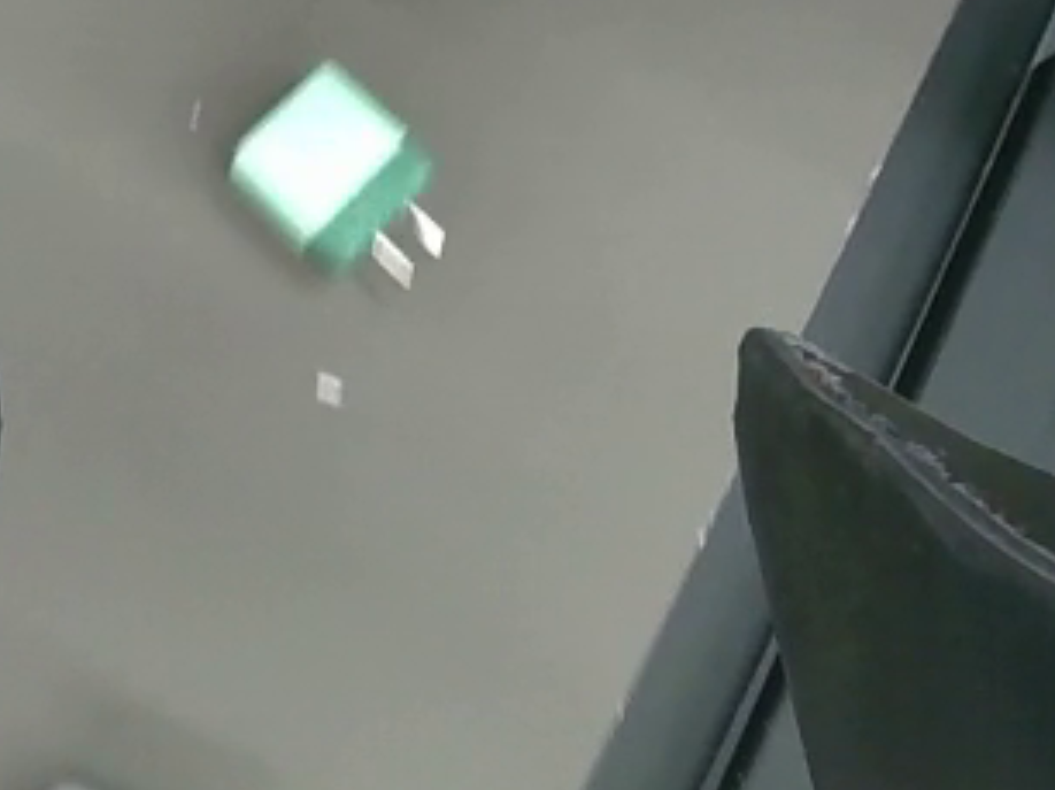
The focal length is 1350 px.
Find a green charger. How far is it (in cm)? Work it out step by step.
Position in the image: (329, 167)
Endpoints: (291, 246), (408, 129)
Apparent size = √((408 − 291)² + (246 − 129)²) = 165 px
Physical size ≈ 4.7 cm
Distance = focal length × physical size ÷ apparent size = 1350 × 4.7 ÷ 165 = 38.5 cm
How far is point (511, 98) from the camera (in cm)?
41.9
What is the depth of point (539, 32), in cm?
42.5
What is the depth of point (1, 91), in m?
0.395
